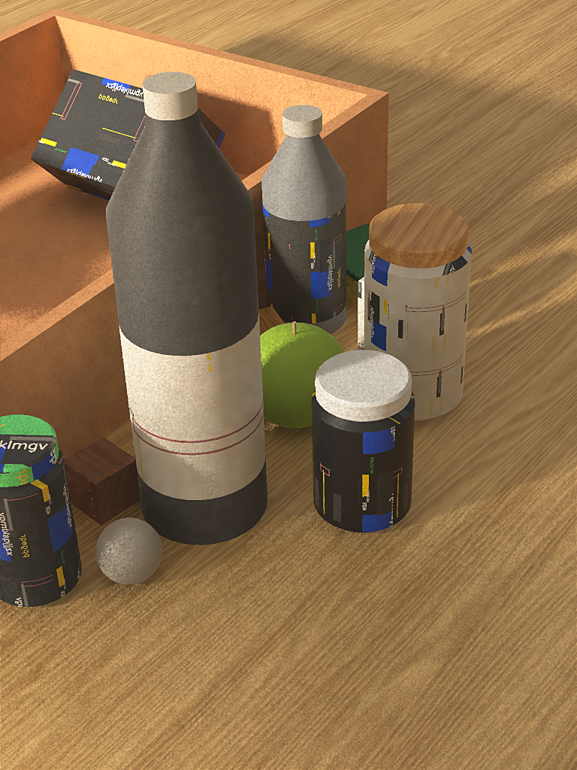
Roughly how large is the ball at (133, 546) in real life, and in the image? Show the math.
True size: about 4.2 cm
Opposite edges: (105, 574), (152, 528)
Size in pixels = sqrt((152 - 105)^2 + (574 - 528)^2) = 66 px
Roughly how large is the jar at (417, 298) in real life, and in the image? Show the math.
True size: about 16.0 cm
Opposite edges: (416, 420), (418, 203)
Size in pixels = sqrt((418 - 416)^2 + (420 - 203)^2) = 217 px
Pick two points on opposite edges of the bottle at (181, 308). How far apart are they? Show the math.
True size: about 8.6 cm
Opposite edges: (117, 312), (258, 304)
Size in pixels = sqrt((258 - 117)^2 + (312 - 304)^2) = 141 px
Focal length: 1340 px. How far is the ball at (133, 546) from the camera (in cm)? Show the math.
Depth = focal length * true size / size in pixels = 1340 * 4.2 / 66 = 85.3 cm
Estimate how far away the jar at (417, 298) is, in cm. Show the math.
Depth = focal length * true size / size in pixels = 1340 * 16.0 / 217 = 98.8 cm
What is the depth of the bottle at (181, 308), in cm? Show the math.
Depth = focal length * true size / size in pixels = 1340 * 8.6 / 141 = 81.7 cm
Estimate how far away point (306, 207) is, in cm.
102.1
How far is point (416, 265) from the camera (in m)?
0.92
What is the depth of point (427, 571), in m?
0.87
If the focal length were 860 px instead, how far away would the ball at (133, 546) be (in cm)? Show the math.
Depth = focal length * true size / size in pixels = 860 * 4.2 / 66 = 54.7 cm
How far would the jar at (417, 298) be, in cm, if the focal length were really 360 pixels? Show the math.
Depth = focal length * true size / size in pixels = 360 * 16.0 / 217 = 26.5 cm
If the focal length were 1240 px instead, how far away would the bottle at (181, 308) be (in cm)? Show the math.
Depth = focal length * true size / size in pixels = 1240 * 8.6 / 141 = 75.6 cm
